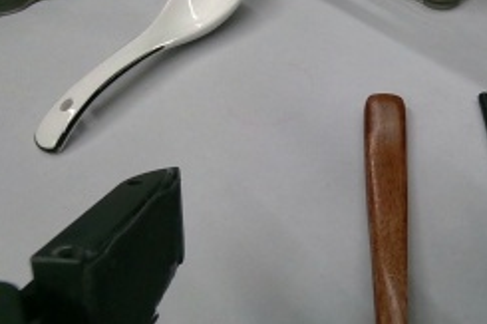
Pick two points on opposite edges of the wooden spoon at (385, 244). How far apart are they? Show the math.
True size ≈ 1.1 cm
Opposite edges: (371, 245), (409, 244)
Size in pixels = √((409 - 371)² + (245 - 244)²) = 38 px
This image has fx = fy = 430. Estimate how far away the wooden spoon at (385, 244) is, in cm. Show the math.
Distance from the camera = focal length × true size / size in pixels = 430 × 1.1 / 38 = 12.4 cm
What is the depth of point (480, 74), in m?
0.180
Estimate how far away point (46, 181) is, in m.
0.170
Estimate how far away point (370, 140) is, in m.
0.159
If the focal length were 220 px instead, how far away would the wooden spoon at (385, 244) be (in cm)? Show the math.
Distance from the camera = focal length × true size / size in pixels = 220 × 1.1 / 38 = 6.4 cm
